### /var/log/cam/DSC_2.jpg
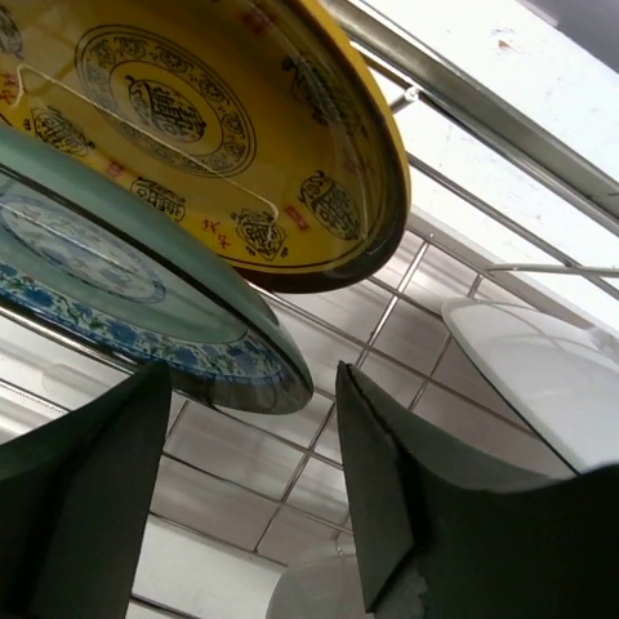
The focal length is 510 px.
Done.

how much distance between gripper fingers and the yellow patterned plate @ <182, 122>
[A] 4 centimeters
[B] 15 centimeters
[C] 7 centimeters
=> C
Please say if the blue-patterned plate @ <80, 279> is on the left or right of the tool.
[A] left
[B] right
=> A
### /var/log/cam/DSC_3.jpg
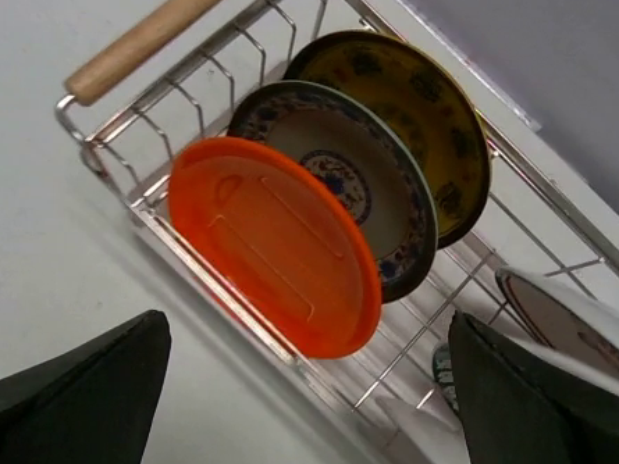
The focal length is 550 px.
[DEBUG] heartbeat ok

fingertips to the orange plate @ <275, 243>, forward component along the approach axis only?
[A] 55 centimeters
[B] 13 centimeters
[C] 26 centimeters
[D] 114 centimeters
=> B
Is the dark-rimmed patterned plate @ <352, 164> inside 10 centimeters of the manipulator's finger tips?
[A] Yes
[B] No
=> B
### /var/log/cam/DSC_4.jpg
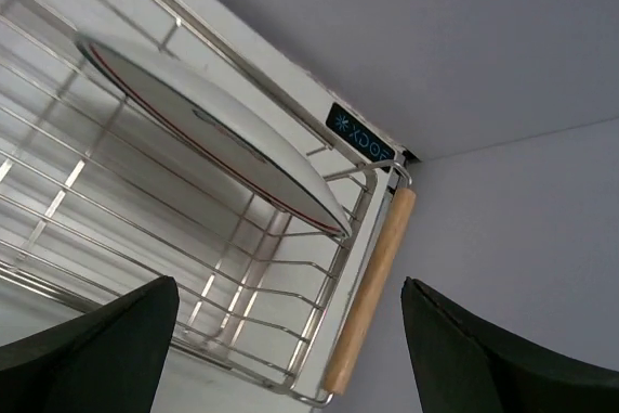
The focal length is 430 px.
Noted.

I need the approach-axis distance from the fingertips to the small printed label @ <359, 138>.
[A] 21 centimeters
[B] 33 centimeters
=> B
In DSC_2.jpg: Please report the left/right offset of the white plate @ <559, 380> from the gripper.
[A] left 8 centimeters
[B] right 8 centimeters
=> B
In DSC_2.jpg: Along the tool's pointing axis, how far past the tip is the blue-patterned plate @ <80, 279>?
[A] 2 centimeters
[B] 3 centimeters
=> B
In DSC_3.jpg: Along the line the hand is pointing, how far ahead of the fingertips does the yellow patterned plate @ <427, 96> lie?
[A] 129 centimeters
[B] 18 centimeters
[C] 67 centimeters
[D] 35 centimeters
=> B
